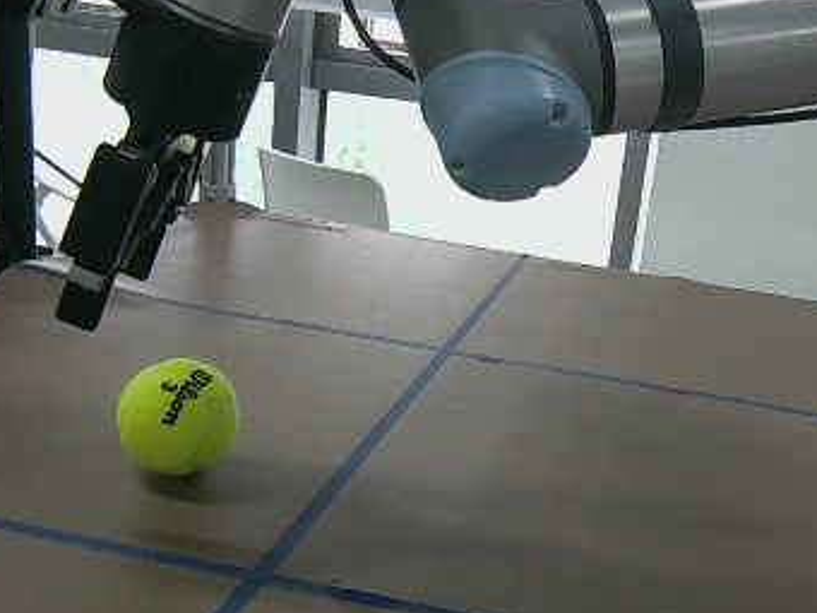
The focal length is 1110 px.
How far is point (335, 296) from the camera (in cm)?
105.2
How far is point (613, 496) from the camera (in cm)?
71.3
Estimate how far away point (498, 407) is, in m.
0.837
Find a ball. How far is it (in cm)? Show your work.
Pixel: (176, 412)
Opposite edges: (116, 417), (239, 417)
Apparent size = 239 - 116 = 123 px
Real size ≈ 6.8 cm
Distance from the camera = focal length * real size / apparent size = 1110 * 6.8 / 123 = 61.4 cm
